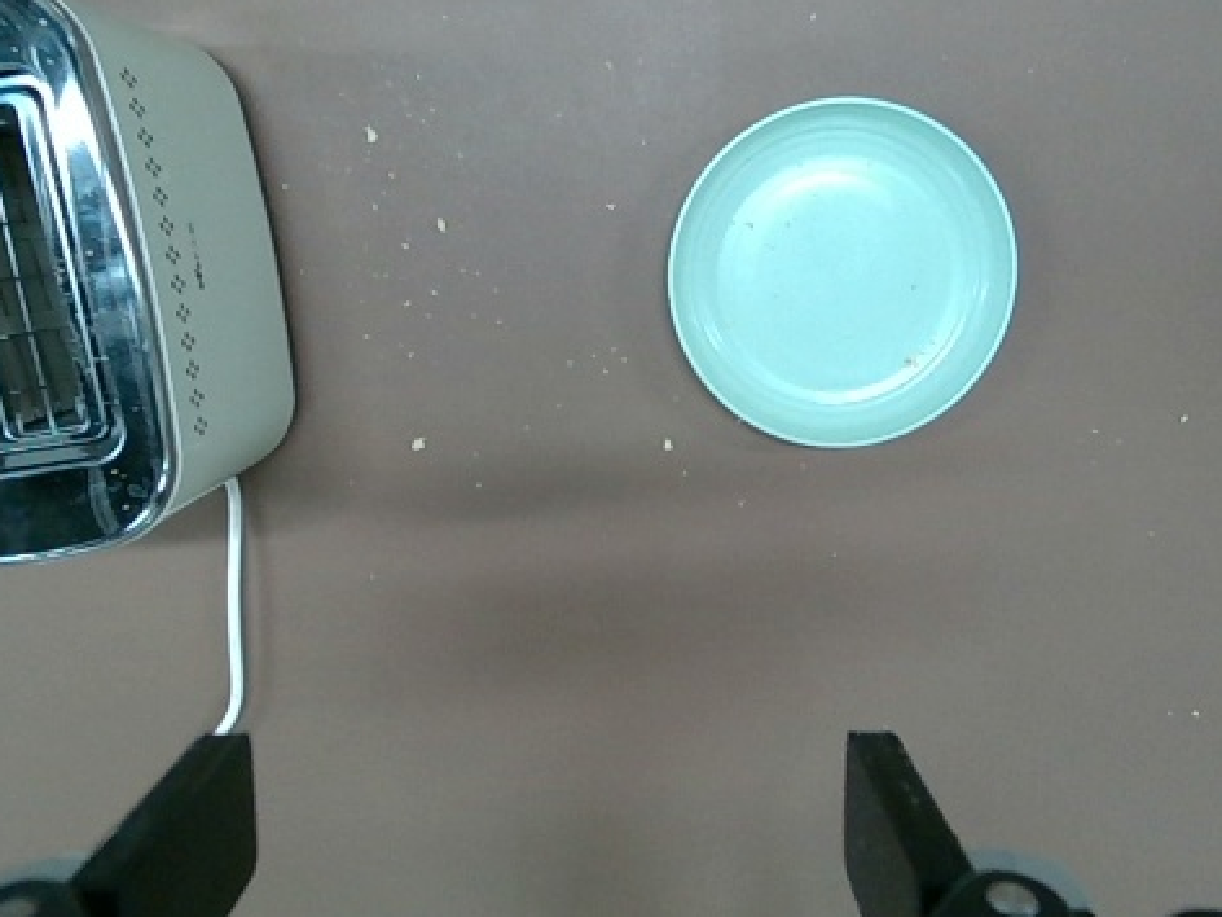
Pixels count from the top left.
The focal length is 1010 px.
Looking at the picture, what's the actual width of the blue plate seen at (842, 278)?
I'd put it at 20 centimeters.
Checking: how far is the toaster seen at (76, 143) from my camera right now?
Approximately 41 centimeters.
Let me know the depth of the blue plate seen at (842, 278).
It's roughly 59 centimeters from the lens.
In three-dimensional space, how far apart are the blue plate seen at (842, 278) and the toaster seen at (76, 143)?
They're about 40 centimeters apart.
